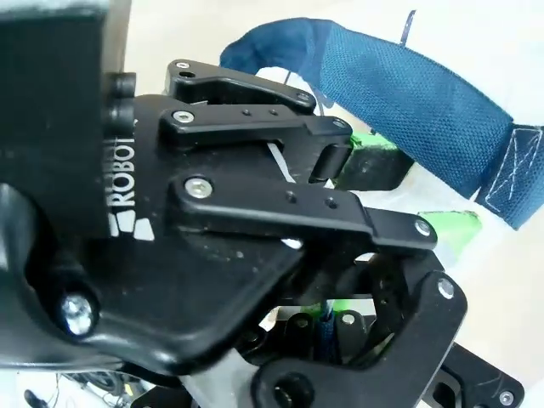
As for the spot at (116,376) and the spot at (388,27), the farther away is the spot at (116,376).
